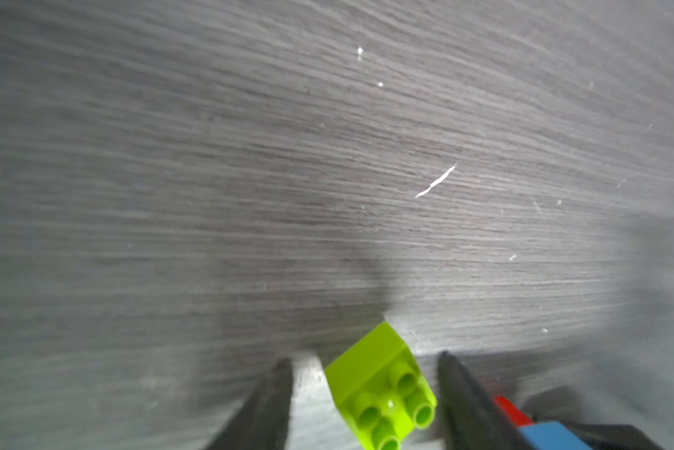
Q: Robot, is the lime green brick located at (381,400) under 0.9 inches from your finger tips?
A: yes
